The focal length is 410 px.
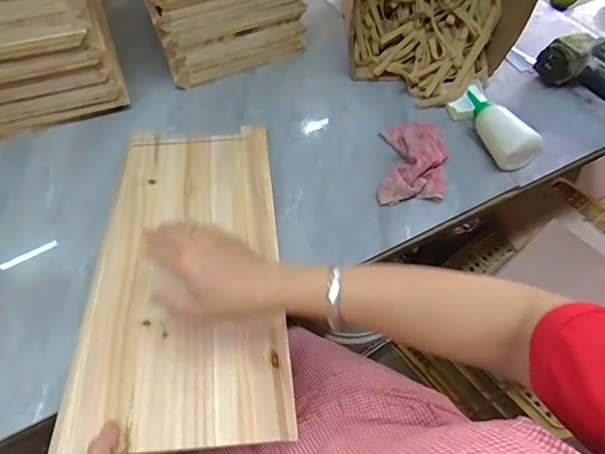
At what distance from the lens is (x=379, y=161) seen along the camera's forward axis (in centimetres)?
65.0

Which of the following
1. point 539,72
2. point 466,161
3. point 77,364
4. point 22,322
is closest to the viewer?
point 77,364

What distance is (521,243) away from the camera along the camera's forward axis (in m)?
1.009

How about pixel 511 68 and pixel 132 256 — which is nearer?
pixel 132 256

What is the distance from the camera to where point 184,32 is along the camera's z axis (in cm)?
66.0

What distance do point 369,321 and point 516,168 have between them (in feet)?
1.371

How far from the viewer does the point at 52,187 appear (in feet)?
1.997

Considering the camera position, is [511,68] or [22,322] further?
[511,68]

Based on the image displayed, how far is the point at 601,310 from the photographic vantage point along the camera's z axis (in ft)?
0.924

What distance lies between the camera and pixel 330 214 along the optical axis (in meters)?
0.598

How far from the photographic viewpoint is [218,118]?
691 mm

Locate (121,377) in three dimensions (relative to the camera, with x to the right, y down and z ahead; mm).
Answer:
(-197, 164, 432)

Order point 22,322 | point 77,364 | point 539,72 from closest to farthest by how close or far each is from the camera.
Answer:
point 77,364, point 22,322, point 539,72

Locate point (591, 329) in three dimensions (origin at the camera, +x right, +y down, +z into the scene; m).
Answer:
(0.182, 0.065, 0.266)

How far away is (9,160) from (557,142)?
0.881 m

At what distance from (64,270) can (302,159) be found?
377 mm

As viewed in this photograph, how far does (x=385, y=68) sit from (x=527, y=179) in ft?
0.984

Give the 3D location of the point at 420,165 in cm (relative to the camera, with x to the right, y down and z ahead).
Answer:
(16.9, -8.8, 60.3)

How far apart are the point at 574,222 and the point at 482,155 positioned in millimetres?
499

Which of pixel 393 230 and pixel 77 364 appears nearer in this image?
pixel 77 364

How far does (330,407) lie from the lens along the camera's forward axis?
515 millimetres

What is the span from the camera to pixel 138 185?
0.570 metres

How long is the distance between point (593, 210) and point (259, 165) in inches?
35.46
